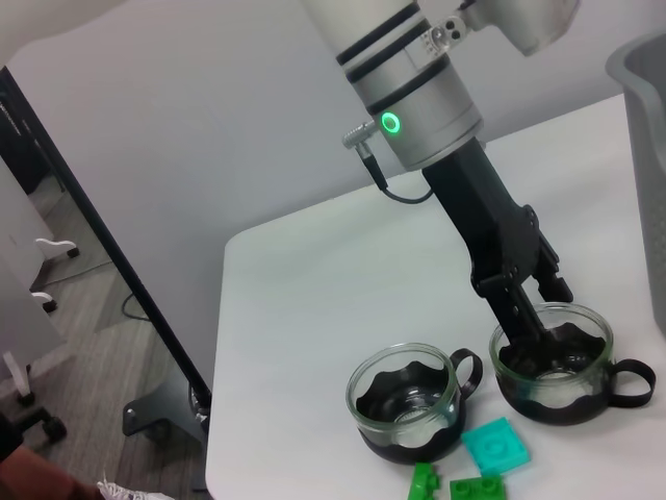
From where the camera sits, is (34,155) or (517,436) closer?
(517,436)

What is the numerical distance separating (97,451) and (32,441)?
26.4cm

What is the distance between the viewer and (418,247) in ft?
2.05

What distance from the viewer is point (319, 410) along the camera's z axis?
0.49m

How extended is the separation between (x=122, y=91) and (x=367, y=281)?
35.5 centimetres

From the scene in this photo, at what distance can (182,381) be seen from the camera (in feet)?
5.22

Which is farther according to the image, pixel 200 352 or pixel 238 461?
pixel 200 352

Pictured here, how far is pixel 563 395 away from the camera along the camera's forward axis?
38.7 cm

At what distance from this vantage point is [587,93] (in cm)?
78.4

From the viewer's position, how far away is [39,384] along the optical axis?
204.6 centimetres

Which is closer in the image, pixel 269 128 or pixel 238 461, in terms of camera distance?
pixel 238 461

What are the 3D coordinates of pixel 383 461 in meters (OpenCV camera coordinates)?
(0.030, 0.141, 0.427)

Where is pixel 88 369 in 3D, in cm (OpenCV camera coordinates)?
(-79.2, 36.8, 201.5)

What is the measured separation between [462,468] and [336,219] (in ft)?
1.25

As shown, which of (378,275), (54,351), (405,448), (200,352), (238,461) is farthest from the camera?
(54,351)

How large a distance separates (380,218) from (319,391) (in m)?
0.25

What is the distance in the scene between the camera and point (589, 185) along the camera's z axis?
24.16 inches

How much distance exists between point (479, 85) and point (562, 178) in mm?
183

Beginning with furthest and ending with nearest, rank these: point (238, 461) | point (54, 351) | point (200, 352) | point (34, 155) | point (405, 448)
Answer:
point (34, 155)
point (54, 351)
point (200, 352)
point (238, 461)
point (405, 448)

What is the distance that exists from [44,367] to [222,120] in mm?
1707

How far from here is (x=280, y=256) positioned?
2.307 ft

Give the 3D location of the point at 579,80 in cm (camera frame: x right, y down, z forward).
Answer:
(29.2, -20.9, 77.4)

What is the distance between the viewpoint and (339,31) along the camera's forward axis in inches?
13.57
